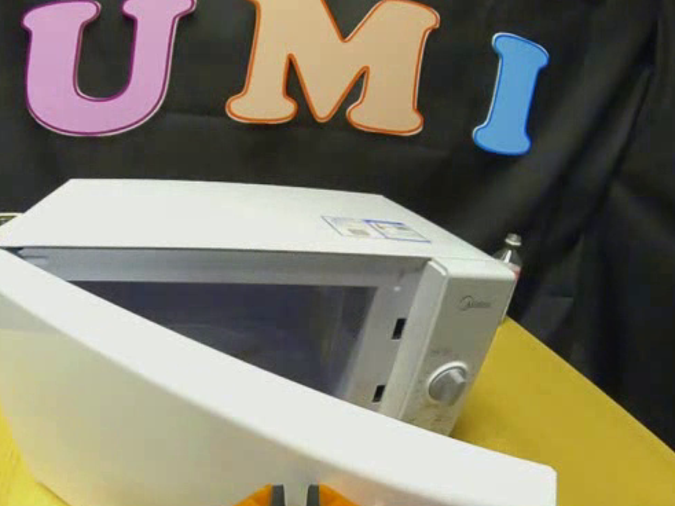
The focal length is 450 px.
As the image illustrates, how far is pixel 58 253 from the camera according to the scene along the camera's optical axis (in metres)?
0.239

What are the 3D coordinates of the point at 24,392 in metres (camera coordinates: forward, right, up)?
(0.200, -0.187, -0.090)

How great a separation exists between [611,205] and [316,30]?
76.6 centimetres

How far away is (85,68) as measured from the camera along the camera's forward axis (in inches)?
22.70

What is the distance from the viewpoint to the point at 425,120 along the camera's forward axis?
0.737 meters

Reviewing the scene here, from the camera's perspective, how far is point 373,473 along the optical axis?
12.0 cm

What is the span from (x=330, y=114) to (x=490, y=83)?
12.53 inches

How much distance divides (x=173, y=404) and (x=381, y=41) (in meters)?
0.717

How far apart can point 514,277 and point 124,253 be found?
11.50 inches

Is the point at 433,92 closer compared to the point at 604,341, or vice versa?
the point at 433,92

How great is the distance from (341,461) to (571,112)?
93.5 centimetres

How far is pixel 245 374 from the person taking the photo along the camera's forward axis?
15.3 cm

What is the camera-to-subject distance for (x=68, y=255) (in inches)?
9.51

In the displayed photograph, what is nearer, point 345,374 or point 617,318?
point 345,374

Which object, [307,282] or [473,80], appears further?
[473,80]

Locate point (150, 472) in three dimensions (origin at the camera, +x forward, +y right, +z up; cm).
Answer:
(16.8, -8.7, -11.6)

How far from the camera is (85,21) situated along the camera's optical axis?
0.543m

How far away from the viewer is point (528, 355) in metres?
0.666

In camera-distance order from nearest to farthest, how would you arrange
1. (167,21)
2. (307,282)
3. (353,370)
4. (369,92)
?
1. (307,282)
2. (353,370)
3. (167,21)
4. (369,92)

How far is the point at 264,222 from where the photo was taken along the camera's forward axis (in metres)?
0.349

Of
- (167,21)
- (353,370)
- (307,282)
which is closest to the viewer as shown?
(307,282)

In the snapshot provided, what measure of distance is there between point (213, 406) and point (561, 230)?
953 millimetres

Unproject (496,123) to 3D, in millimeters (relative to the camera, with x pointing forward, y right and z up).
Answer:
(764, 304, 285)
